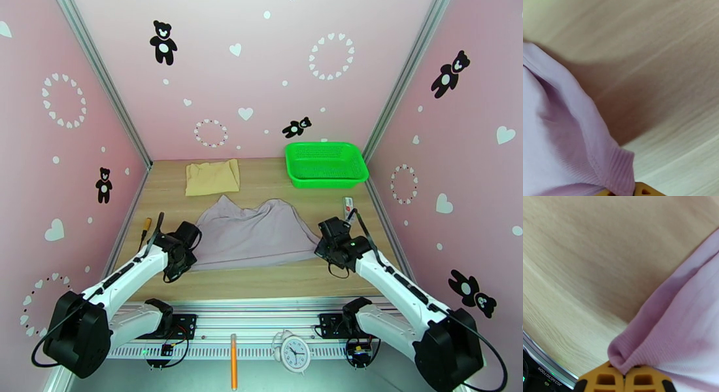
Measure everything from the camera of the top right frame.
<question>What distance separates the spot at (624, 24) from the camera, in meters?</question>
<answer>0.150 meters</answer>
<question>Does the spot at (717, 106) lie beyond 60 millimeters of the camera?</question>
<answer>yes</answer>
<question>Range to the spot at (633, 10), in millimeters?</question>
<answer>148 millimeters</answer>
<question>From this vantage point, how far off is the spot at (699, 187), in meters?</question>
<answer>0.137 meters</answer>
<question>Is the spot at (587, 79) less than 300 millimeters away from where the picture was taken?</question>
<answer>yes</answer>
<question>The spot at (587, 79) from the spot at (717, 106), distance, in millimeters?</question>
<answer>127 millimeters</answer>
